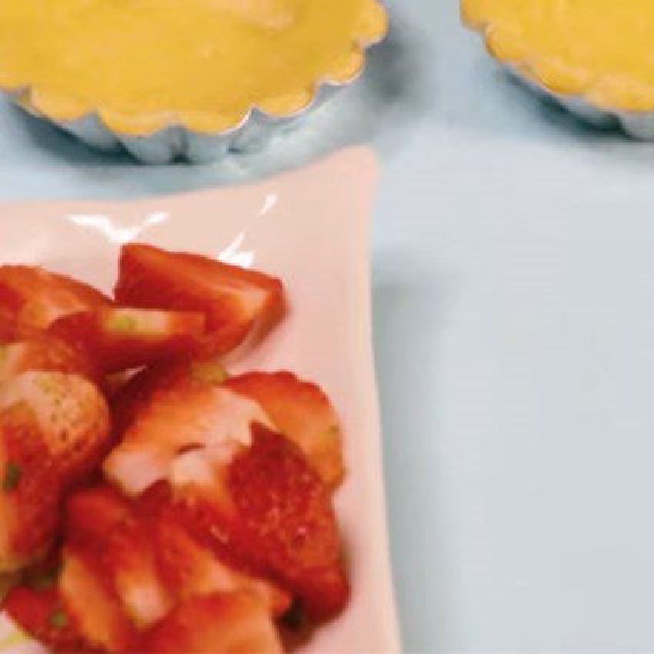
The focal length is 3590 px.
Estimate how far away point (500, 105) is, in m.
0.65
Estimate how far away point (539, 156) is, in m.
0.64
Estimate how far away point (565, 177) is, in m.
0.64
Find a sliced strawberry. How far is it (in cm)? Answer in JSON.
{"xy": [266, 516], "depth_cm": 53.2}
